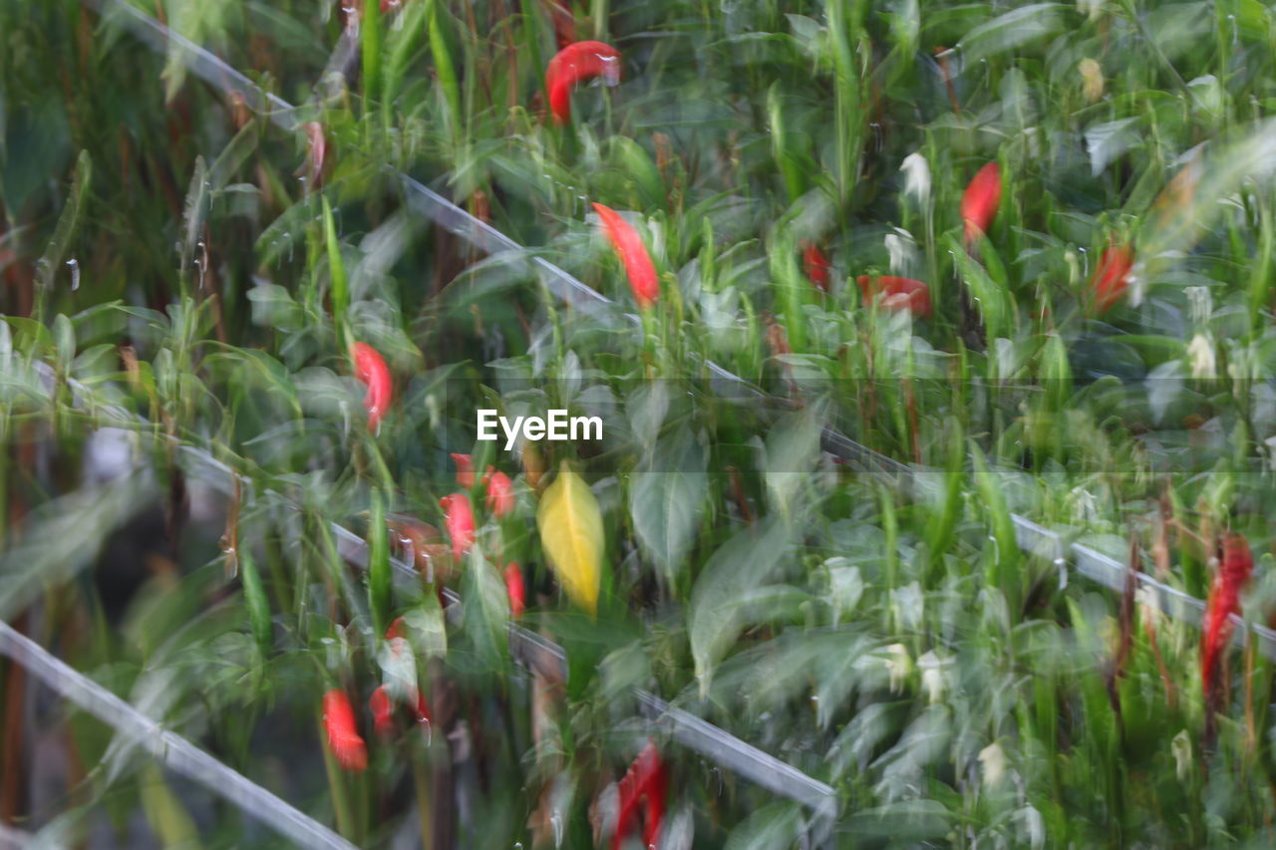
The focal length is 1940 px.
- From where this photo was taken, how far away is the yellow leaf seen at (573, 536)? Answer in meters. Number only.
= 1.116
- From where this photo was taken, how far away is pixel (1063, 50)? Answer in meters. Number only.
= 1.324
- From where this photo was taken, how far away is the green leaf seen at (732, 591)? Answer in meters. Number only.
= 1.126
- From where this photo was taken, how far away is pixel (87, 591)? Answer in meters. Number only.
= 1.424
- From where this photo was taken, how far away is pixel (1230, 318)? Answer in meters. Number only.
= 1.192
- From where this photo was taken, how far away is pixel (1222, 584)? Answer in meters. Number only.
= 1.009
